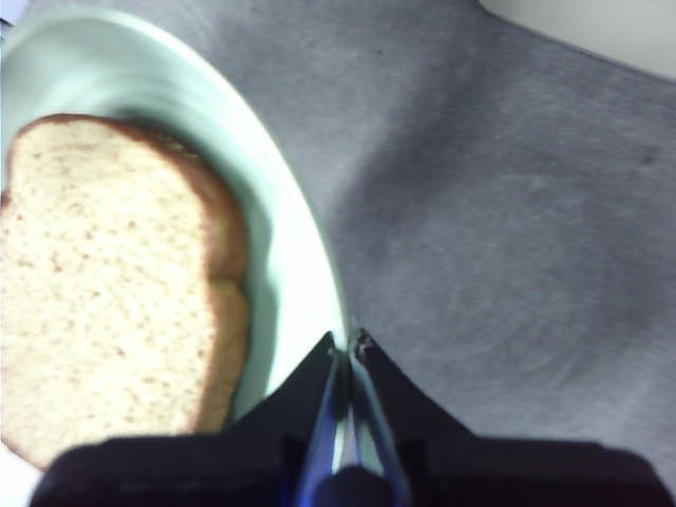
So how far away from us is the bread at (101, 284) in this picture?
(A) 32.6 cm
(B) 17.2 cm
B
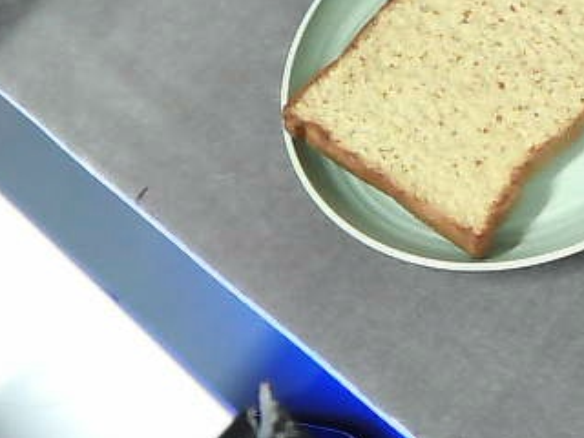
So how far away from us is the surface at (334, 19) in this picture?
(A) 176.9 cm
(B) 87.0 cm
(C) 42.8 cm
C
